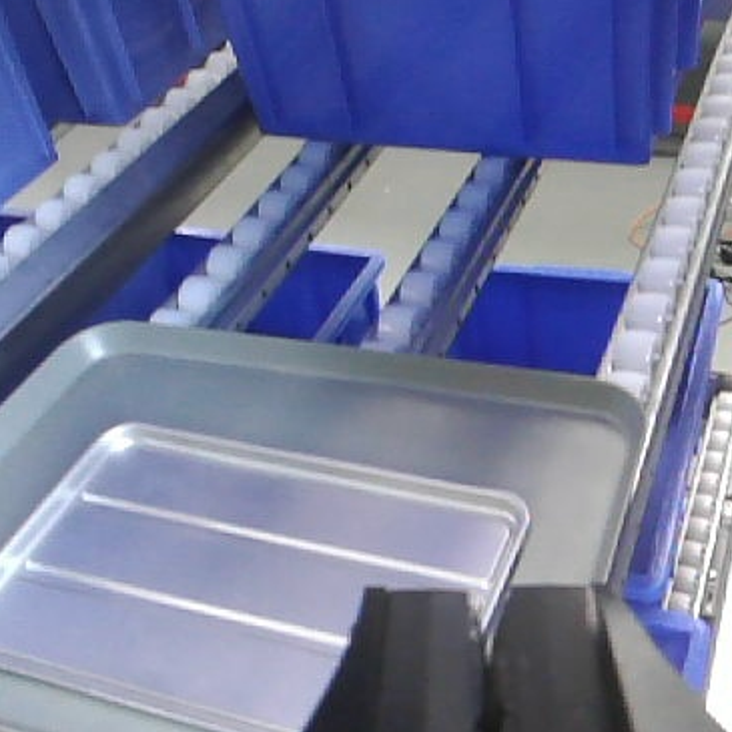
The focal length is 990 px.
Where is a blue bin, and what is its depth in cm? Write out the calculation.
Pixel: (506, 45)
Opposite edges: (237, 49), (674, 49)
Size in the image = 674 - 237 = 437 px
Real size ≈ 31.6 cm
Distance from the camera = focal length * real size / size in the image = 990 * 31.6 / 437 = 71.6 cm
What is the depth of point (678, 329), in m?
0.587
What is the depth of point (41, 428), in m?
0.535
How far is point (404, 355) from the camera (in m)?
0.540
